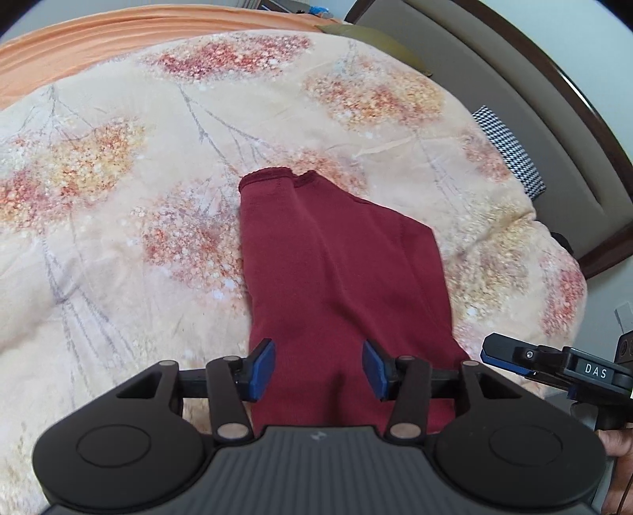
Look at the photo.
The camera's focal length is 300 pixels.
Question: Identify whichever of point (312, 132) and point (444, 124) lies farther from the camera.
Answer: Point (444, 124) is the farther one.

Question: I want to know how far point (293, 142) is from the camera. No need to be exact.
Answer: Roughly 351 mm.

Question: How far into the scene is point (102, 464), counting from the camera? No need to be exact.
Answer: Estimated at 39 mm.

